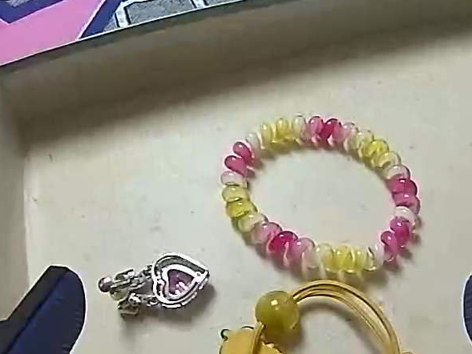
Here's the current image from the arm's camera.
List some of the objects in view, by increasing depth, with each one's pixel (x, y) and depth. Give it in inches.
- silver heart pendant: [178, 280]; 6.2 in
- pink yellow beaded bracelet: [301, 255]; 6.3 in

